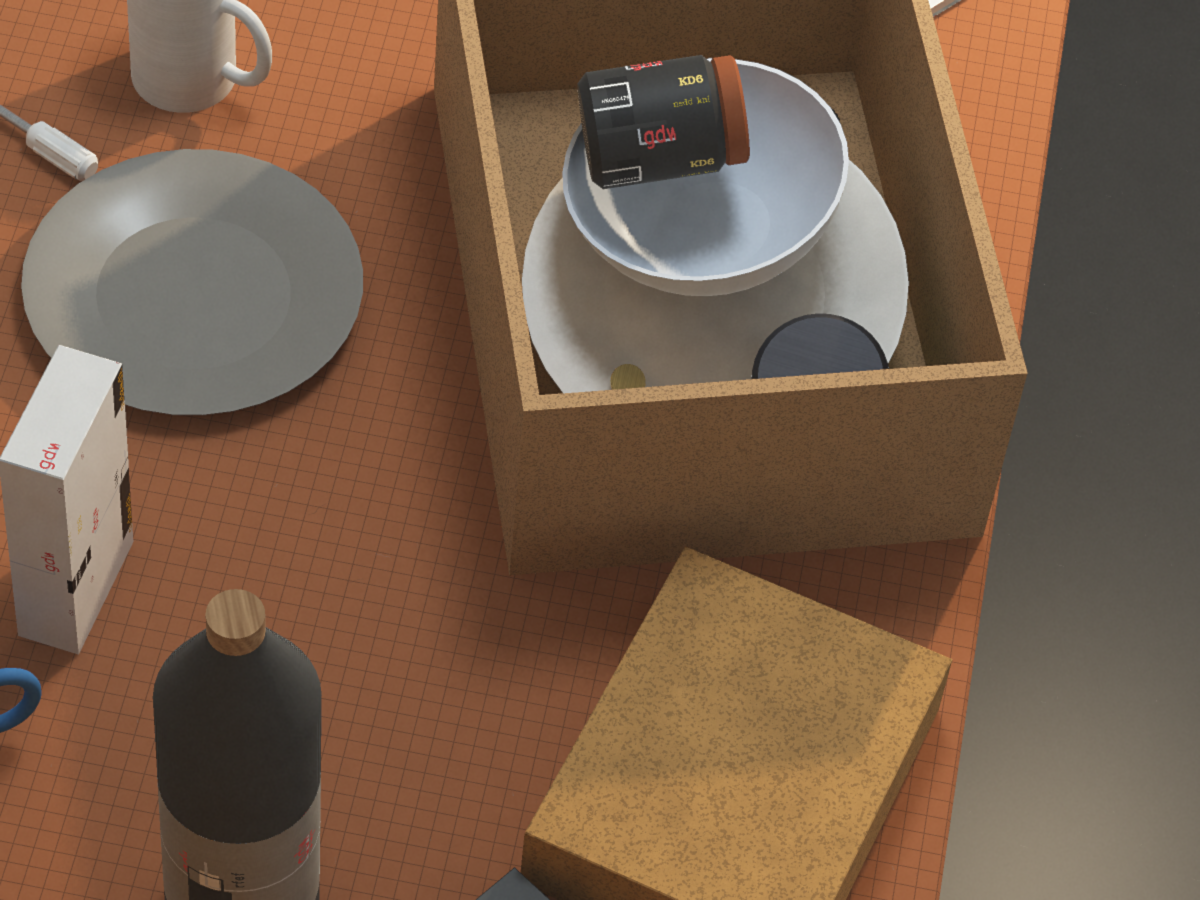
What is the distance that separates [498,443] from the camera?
2.233 m

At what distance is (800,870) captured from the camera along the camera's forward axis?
2053 millimetres

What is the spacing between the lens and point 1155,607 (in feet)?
10.848

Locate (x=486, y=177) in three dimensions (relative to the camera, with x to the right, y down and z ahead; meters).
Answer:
(-0.069, -0.165, 2.193)

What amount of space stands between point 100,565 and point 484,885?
0.302 metres

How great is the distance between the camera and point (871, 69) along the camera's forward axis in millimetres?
2434

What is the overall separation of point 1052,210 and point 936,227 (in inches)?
51.87

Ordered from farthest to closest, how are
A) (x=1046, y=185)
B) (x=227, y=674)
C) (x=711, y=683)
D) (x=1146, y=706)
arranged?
1. (x=1046, y=185)
2. (x=1146, y=706)
3. (x=711, y=683)
4. (x=227, y=674)

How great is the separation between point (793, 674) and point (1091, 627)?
1.206 metres

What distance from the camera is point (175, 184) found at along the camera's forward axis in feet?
7.800

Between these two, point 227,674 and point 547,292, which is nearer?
point 227,674

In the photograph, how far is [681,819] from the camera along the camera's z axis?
2.067 metres

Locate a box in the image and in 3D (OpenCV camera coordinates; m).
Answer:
[736,750], at (0.079, 0.174, 2.097)

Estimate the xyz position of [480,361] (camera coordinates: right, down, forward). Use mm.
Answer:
(-76, -56, 2298)

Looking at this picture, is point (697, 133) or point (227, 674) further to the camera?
point (697, 133)

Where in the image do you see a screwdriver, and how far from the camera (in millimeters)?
(55, 147), 2379 millimeters

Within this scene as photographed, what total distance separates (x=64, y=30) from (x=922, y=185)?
23.73 inches

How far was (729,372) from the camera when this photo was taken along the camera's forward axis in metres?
2.287

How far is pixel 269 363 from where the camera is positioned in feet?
7.541
